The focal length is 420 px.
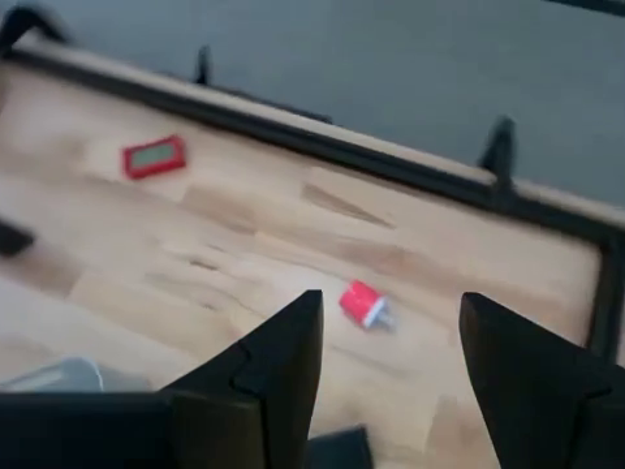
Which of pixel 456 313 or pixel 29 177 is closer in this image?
pixel 456 313

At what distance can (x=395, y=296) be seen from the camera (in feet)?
1.305

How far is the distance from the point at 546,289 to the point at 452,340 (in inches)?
4.10

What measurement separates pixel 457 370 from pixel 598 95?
4.489ft

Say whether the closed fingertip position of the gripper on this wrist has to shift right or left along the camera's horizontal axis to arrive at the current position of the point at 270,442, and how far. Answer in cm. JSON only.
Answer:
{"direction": "left", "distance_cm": 2.8}

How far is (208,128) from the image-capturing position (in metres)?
0.493

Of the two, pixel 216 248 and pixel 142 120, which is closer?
pixel 216 248

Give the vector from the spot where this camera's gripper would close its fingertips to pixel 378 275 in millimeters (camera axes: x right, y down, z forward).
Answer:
(44, 21, 300)

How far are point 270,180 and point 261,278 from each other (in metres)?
0.108

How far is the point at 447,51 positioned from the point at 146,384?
4.704 ft

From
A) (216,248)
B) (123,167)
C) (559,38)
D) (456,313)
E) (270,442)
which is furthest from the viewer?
(559,38)

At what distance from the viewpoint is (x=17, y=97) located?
542 mm

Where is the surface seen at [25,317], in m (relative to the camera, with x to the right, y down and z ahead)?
(-0.278, 0.081, 0.437)

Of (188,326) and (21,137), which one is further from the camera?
(21,137)

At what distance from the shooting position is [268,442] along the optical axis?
63 millimetres

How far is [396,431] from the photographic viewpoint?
0.355 metres

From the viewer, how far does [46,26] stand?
1.832 feet

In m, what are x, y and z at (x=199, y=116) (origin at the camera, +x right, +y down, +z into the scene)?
(-0.125, -0.132, 0.488)

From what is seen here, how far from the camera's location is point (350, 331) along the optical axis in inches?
15.41

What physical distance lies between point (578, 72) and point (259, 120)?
1361 mm

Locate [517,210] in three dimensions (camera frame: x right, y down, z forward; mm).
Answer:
(203, -24, 398)

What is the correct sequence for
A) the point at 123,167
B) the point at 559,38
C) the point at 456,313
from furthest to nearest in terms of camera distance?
the point at 559,38, the point at 123,167, the point at 456,313

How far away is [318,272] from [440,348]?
5.34 inches

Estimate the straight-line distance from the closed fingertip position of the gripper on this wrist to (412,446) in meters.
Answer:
0.298

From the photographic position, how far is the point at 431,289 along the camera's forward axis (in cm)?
39.6

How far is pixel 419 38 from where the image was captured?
1463mm

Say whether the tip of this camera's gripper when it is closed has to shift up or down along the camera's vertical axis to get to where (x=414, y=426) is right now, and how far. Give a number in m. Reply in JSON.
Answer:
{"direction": "down", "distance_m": 0.147}
